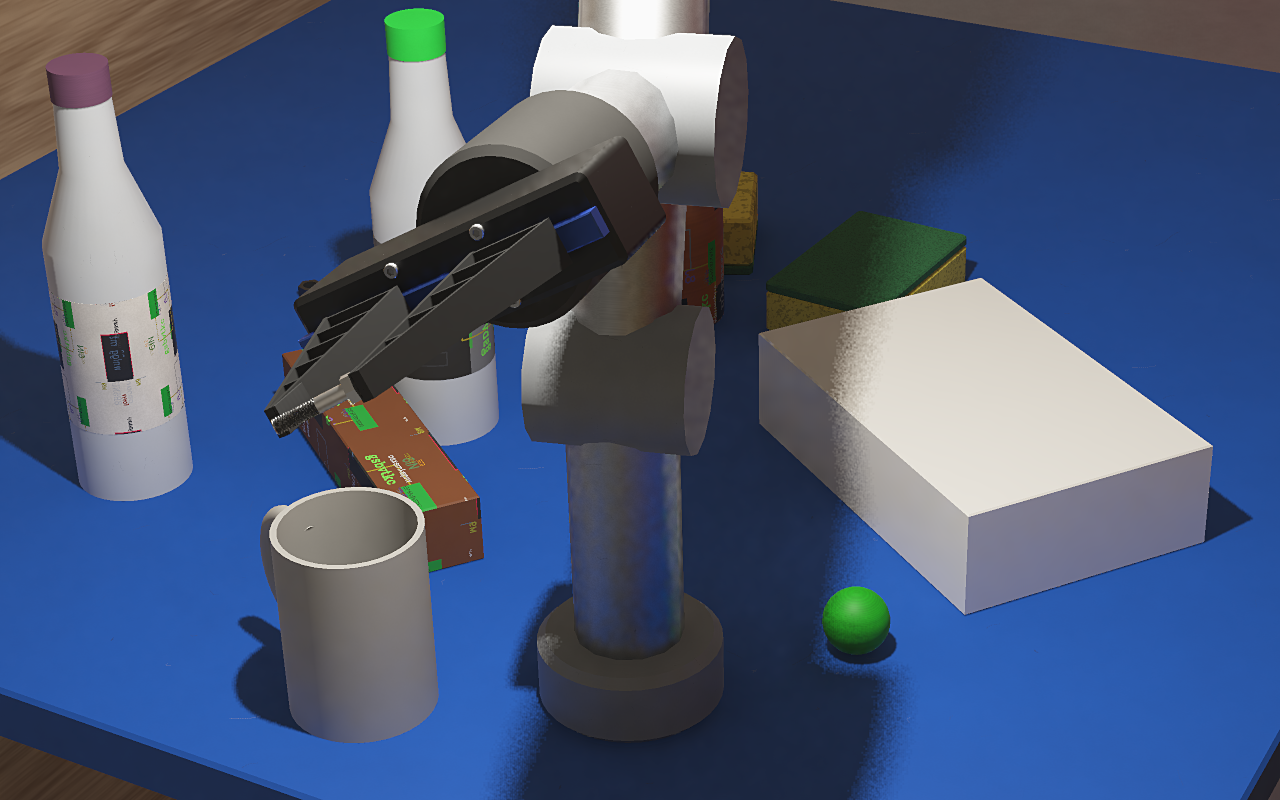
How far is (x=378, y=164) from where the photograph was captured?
1310 mm

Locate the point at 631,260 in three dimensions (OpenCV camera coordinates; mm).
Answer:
(-4, -58, 1046)

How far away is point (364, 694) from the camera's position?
3.672ft

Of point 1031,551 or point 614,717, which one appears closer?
point 614,717

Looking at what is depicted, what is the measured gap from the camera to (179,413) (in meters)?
1.32

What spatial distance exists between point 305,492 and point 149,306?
0.13 m

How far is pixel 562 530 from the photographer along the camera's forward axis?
128.4 centimetres

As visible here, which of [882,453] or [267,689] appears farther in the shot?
[882,453]

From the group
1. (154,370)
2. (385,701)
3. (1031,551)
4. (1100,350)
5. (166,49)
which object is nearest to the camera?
(385,701)

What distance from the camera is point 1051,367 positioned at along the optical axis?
1.30 meters

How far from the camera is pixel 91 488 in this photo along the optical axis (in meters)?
1.32

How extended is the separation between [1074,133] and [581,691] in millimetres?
739

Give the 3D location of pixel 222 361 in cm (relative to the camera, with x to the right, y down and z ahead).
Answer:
(-24.0, -2.2, 145.5)

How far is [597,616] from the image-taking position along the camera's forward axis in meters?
1.11

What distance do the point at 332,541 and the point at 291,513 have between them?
0.03 m

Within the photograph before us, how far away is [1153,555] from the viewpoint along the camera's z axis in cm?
124.4

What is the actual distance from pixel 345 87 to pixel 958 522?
0.78m

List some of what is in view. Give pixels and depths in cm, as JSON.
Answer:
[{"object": "box", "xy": [982, 443], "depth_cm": 123.6}, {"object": "sponge", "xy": [864, 268], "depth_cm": 146.4}]
